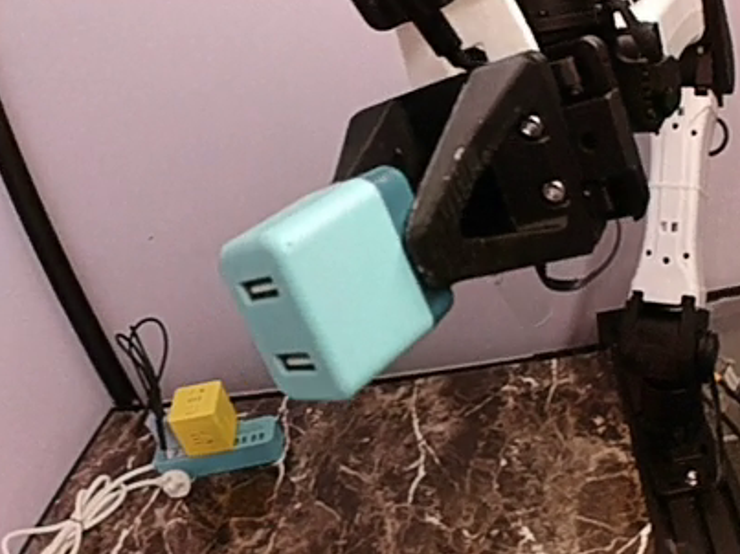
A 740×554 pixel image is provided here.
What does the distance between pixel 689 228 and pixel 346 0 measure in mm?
421

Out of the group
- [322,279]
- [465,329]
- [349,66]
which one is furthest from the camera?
[465,329]

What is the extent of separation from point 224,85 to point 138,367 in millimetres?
345

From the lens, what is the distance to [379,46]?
25.82 inches

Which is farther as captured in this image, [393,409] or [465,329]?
[465,329]

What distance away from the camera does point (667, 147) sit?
486 millimetres

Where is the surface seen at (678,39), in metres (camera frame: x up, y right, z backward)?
(0.175, 0.225, -0.401)

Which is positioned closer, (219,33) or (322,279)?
(322,279)

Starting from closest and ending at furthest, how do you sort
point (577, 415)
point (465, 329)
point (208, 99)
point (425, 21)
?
point (425, 21) → point (577, 415) → point (208, 99) → point (465, 329)

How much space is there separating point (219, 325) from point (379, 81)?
418 millimetres

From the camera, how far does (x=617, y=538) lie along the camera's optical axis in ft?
1.572

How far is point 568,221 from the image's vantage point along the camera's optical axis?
0.589ft

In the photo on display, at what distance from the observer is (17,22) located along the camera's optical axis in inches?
27.71

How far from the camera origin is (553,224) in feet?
0.593

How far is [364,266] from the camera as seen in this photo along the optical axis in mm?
134

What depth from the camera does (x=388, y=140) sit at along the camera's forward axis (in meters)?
0.198

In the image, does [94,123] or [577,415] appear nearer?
[577,415]

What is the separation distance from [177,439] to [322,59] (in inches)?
18.36

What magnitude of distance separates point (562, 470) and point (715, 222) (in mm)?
368

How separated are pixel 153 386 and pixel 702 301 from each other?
1.923 feet

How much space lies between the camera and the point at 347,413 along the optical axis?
0.744 metres

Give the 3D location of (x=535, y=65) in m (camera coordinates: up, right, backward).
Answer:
(0.062, 0.048, -0.174)

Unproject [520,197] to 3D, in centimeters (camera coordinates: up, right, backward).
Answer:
(2.4, 4.6, -18.6)
